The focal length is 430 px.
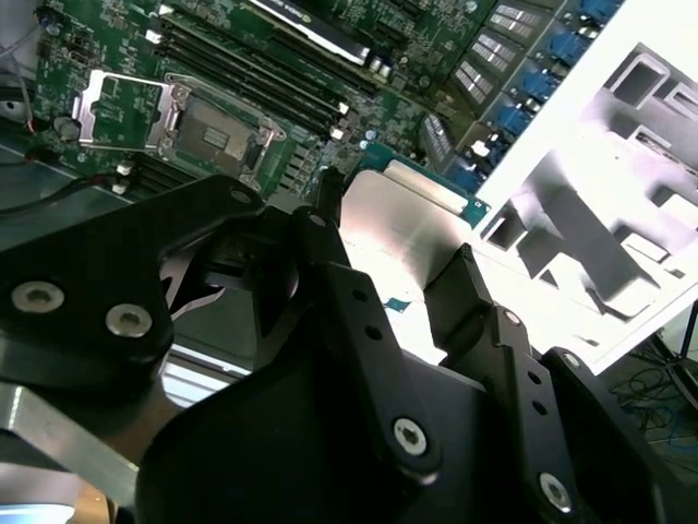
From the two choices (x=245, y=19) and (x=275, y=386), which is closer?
(x=275, y=386)

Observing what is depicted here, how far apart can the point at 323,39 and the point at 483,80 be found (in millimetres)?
100

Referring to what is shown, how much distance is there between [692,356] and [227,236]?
1927 millimetres

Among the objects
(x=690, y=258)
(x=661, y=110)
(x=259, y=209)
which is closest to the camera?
(x=259, y=209)

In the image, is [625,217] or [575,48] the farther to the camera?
[625,217]

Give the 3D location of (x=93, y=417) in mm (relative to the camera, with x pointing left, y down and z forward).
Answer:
(37, 23, 62)

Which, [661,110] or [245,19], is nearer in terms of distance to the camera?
[245,19]

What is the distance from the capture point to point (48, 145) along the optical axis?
14.42 inches

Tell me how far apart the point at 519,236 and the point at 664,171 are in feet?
0.473

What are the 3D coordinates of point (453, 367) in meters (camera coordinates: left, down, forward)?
(-0.029, 0.029, 0.118)

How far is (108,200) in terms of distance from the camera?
0.379m

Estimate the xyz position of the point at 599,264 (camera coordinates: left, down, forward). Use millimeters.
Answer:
(-187, 3, 319)

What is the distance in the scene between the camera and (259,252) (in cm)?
10.7

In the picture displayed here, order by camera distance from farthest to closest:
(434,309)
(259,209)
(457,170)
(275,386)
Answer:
(457,170), (434,309), (259,209), (275,386)

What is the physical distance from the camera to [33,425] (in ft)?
0.206

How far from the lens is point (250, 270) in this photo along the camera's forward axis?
0.109 m

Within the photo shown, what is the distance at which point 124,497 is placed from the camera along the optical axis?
0.200 feet

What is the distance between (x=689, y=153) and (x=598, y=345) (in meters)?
0.247

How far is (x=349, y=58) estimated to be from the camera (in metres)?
0.259

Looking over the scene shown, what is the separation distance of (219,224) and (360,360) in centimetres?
4.7

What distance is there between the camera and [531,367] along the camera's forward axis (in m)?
0.097

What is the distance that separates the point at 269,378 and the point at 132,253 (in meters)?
0.034

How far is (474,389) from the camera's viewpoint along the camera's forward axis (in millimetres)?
91
